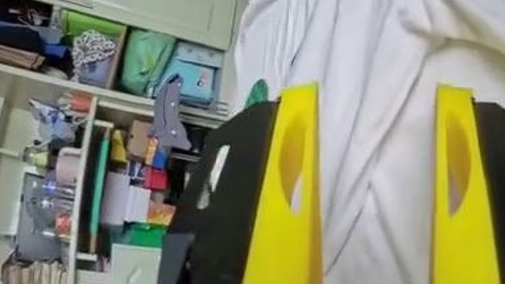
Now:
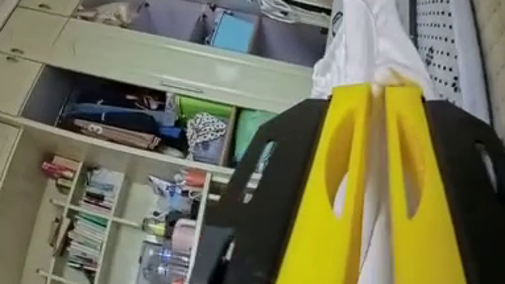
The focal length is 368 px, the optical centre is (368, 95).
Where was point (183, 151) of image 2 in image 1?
[68, 72]
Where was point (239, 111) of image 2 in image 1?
[129, 30]
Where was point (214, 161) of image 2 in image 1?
[101, 84]
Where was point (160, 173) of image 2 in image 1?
[42, 97]
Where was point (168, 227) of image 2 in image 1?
[50, 157]
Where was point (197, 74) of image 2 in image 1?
out of view
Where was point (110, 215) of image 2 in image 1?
out of view
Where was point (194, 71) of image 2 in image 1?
out of view
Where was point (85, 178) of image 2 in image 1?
out of view
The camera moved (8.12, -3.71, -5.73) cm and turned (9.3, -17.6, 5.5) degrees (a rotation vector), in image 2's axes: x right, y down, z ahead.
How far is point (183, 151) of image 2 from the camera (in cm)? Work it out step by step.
In image 1: (68, 72)
Lens distortion: too large to triangulate
Depth by eye ≈ 265.5 cm
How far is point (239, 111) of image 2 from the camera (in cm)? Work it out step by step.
In image 1: (129, 30)
Lens distortion: too large to triangulate
Depth by eye ≈ 290.3 cm
